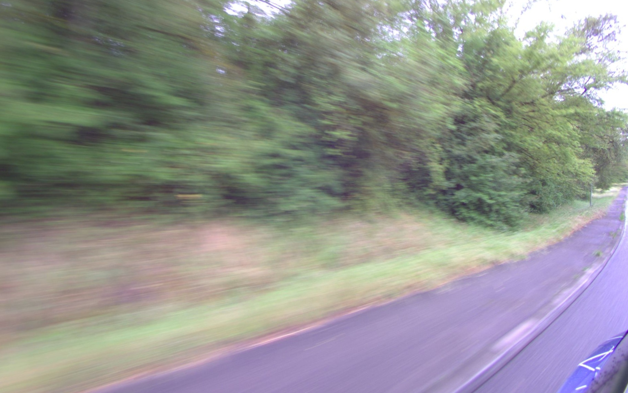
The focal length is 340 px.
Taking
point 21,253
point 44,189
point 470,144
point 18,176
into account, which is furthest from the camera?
point 470,144

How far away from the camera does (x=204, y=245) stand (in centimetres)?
537

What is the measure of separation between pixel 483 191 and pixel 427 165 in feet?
9.30

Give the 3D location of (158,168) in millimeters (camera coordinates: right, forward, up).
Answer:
(-2451, 5400, 423)

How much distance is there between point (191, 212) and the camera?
596 centimetres

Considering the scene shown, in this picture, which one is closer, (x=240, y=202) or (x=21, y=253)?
(x=21, y=253)

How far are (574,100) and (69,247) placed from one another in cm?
1679

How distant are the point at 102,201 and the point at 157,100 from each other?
168 centimetres

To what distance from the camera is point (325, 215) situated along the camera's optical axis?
778 cm

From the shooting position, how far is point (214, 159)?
5.54 meters

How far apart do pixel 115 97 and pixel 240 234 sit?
3.18 m

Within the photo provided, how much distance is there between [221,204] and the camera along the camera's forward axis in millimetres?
6496

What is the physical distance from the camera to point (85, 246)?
173 inches

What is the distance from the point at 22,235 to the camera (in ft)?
14.2

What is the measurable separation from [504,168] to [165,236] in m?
11.8

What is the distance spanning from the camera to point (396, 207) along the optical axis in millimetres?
10337

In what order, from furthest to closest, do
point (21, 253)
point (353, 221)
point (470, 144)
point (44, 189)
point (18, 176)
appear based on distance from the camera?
point (470, 144)
point (353, 221)
point (44, 189)
point (18, 176)
point (21, 253)

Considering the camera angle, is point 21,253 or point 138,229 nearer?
point 21,253

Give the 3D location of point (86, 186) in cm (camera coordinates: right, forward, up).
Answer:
(-347, 524, 15)

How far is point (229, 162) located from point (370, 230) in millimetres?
3855

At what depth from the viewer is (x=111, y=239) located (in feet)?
15.5

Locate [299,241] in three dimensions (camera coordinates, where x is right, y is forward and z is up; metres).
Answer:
(-0.26, 6.29, -0.79)

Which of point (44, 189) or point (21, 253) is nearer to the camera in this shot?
point (21, 253)
